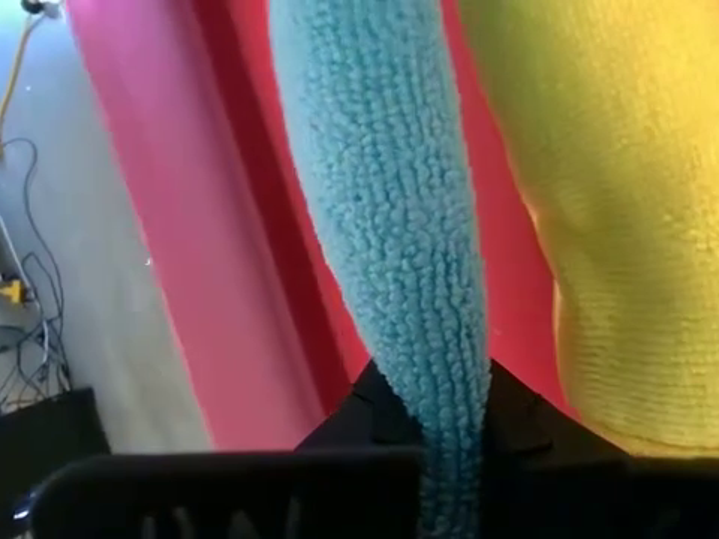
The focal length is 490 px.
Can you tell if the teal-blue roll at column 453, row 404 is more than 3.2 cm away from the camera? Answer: yep
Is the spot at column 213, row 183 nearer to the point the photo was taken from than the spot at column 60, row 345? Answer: yep
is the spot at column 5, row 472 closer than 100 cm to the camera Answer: nope
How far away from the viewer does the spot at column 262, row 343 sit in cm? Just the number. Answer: 17.8
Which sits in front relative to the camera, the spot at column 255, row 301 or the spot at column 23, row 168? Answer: spot at column 255, row 301
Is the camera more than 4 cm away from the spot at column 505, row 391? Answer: yep
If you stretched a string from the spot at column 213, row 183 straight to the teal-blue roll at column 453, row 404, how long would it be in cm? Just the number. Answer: 13.5
